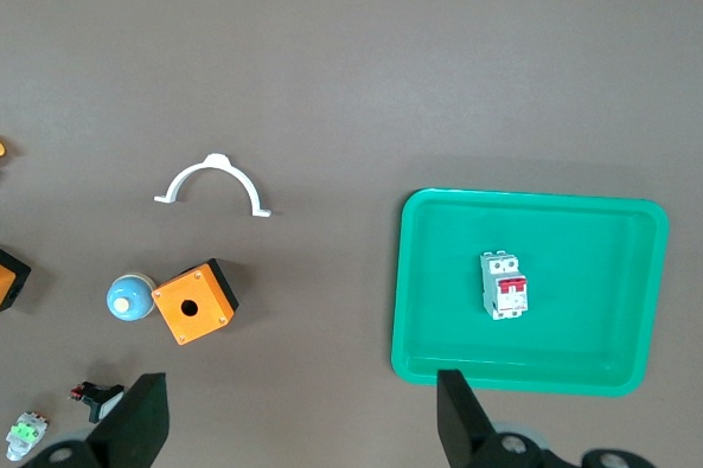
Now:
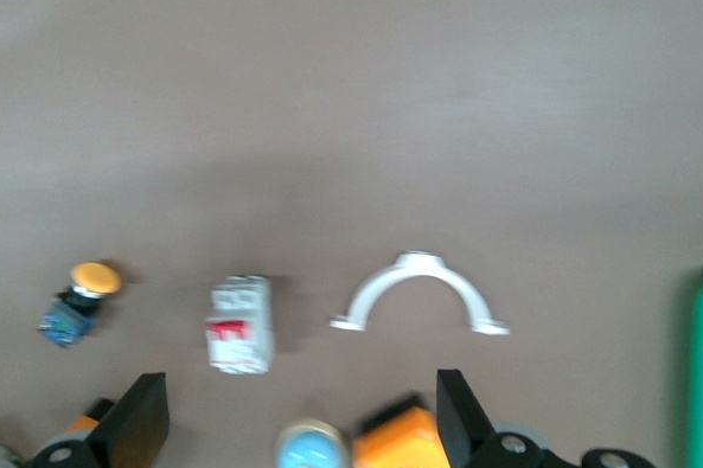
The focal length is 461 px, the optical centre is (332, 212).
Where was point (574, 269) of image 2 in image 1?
[327, 180]
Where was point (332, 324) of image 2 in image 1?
[155, 198]
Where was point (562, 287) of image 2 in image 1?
[318, 192]
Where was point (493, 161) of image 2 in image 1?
[275, 95]
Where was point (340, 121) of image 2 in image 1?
[172, 54]
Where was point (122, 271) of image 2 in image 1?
[9, 145]
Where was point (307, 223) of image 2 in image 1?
[144, 124]
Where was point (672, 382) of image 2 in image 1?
[392, 271]
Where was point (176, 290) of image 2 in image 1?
[48, 164]
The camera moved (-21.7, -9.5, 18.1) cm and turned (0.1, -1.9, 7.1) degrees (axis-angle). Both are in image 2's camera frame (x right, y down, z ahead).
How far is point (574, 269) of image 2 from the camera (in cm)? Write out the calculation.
In image 1: (327, 180)
Lens distortion: small
Corrected for the turn = (327, 180) rotated by (-0.1, 1.9, -7.1) degrees = (338, 181)
Disparity in x = 338 - 574 = -236 px
Pixels from centre = 338 - 332 = 6 px
Depth = (focal length · move right - pixels from centre · move ahead) / disparity = (461 · (-21.7) - 6 · 18.1) / (-236) = (-10003.7 - 108.6) / (-236) = -10112.3 / (-236) = 42.8 cm
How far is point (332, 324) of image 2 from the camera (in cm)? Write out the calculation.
In image 1: (155, 198)
Lens distortion: small
Corrected for the turn = (155, 198) rotated by (-0.1, 1.9, -7.1) degrees = (172, 220)
Disparity in x = 172 - 332 = -160 px
Pixels from centre = 172 - 332 = -160 px
Depth = (focal length · move right - pixels from centre · move ahead) / disparity = (461 · (-21.7) - (-160) · 18.1) / (-160) = (-10003.7 - (-2896)) / (-160) = -7107.7 / (-160) = 44.4 cm
